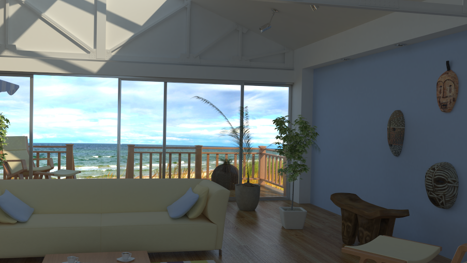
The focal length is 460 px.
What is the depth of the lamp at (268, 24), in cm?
641.2
